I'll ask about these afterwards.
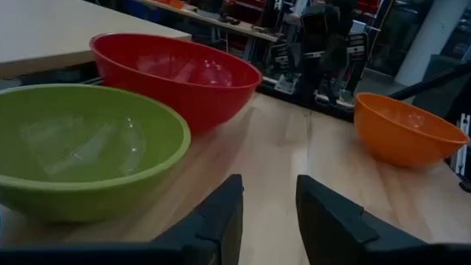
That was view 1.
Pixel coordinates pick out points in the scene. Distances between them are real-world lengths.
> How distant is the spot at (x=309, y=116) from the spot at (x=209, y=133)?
Roughly 0.30 m in a straight line.
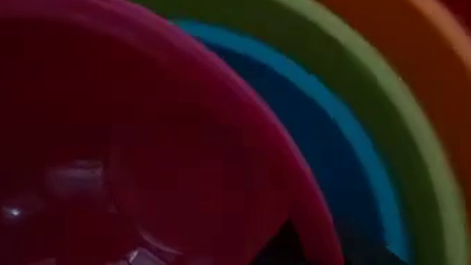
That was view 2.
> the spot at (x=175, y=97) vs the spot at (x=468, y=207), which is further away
The spot at (x=468, y=207) is the farther one.
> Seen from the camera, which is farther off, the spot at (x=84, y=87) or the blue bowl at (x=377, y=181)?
It's the blue bowl at (x=377, y=181).
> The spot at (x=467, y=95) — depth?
The camera is 0.14 m from the spot at (x=467, y=95).
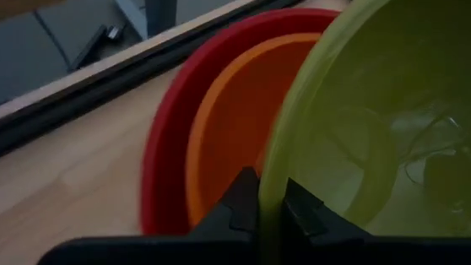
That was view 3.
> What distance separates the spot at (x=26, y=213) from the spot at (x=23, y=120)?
They're about 0.07 m apart.
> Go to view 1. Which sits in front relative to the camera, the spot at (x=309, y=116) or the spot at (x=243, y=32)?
The spot at (x=309, y=116) is the nearer one.
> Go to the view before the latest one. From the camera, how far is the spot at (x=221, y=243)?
The camera is 0.12 m from the spot at (x=221, y=243).
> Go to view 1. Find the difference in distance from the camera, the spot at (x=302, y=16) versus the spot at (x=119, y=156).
by 0.20 m
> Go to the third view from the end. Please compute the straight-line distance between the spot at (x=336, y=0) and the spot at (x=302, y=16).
They're about 0.08 m apart.
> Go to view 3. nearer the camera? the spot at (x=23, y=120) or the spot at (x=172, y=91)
The spot at (x=172, y=91) is nearer the lens.
